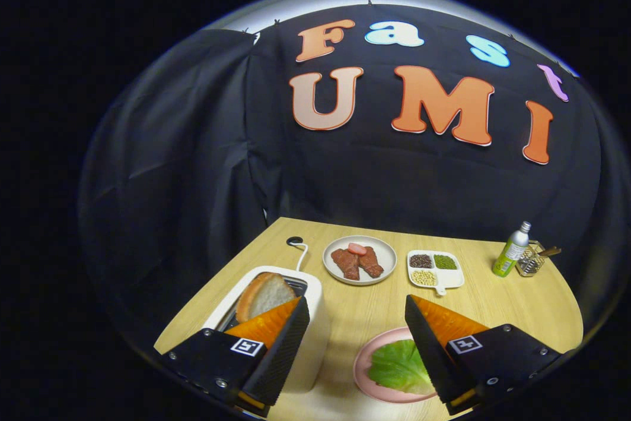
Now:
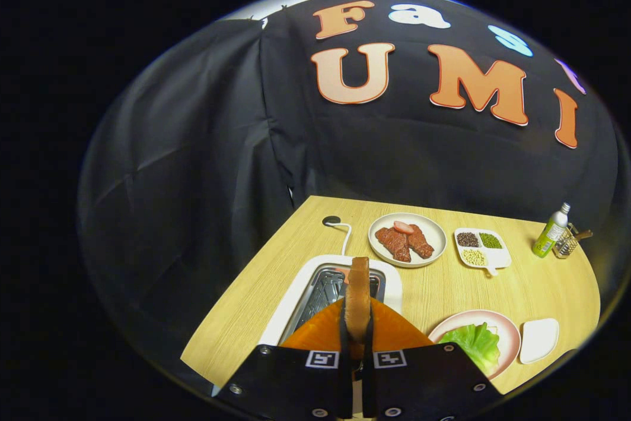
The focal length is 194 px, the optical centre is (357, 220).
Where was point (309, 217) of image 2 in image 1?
[275, 237]
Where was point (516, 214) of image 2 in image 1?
[482, 235]
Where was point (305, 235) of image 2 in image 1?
[268, 252]
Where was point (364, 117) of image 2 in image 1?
[331, 143]
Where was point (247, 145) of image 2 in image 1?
[226, 166]
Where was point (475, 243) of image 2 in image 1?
[428, 264]
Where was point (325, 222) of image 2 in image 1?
[288, 242]
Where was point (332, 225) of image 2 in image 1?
[294, 245]
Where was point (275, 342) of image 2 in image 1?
[214, 328]
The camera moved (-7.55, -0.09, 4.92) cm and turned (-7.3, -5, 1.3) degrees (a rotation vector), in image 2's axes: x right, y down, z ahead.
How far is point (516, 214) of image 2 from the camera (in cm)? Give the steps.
Same point in image 1: (482, 235)
Lens distortion: too large to triangulate
Depth by eye: about 62.0 cm
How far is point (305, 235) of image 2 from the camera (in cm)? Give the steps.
Same point in image 1: (268, 252)
Lens distortion: too large to triangulate
Depth by eye: about 52.1 cm
